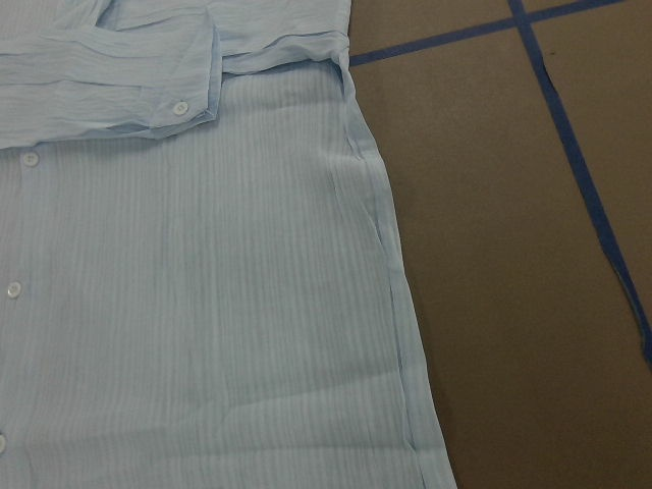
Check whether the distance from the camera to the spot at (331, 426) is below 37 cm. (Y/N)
Y.

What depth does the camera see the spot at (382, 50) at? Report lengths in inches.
14.8

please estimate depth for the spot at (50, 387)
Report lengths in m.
0.322

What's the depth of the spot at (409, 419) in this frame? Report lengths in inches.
10.9

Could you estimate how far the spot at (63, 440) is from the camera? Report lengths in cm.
30.7

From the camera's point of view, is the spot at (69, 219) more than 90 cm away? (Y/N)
N.

